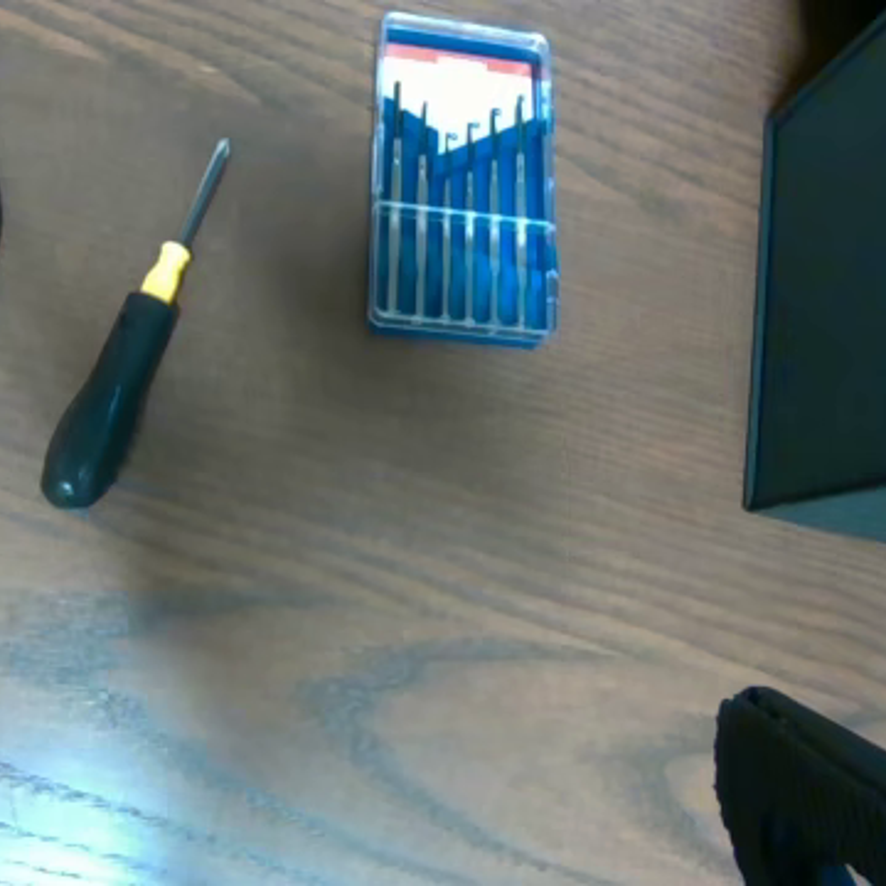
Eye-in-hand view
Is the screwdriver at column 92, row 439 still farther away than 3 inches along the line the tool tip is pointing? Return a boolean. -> True
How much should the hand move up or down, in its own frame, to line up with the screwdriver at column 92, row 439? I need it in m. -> 0.040 metres down.
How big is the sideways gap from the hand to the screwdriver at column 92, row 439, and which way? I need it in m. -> 0.077 metres to the left.
